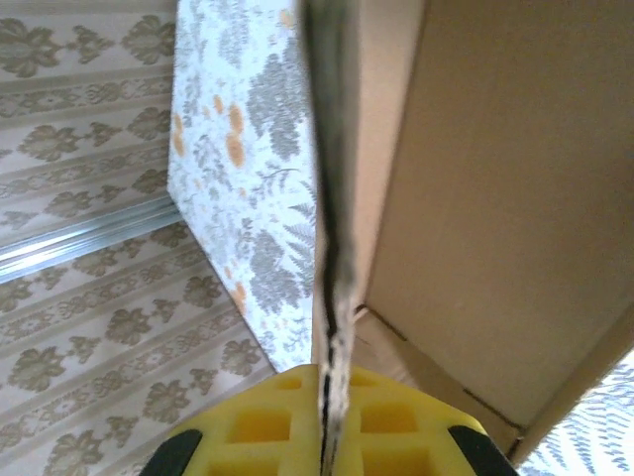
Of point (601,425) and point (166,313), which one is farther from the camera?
That would be point (166,313).

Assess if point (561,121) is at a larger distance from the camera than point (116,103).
no

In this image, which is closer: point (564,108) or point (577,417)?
Looks like point (564,108).

